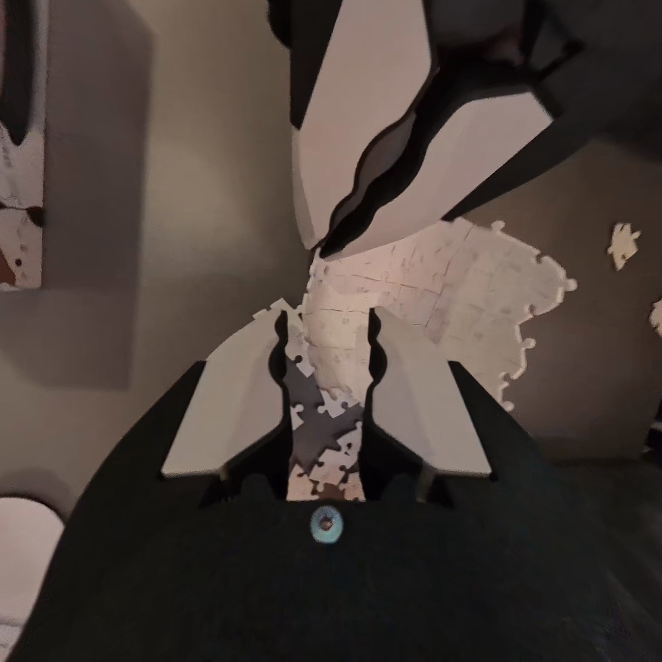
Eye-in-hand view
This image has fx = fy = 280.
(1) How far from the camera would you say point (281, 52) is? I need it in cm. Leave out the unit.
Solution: 16.9
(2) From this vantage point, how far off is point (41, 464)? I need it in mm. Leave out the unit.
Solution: 175
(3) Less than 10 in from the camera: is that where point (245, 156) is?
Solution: Yes
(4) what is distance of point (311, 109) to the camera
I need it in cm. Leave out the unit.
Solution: 8.2
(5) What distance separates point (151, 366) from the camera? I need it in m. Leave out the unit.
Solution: 0.181
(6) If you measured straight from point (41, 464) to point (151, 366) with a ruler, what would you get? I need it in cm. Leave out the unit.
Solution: 9.1
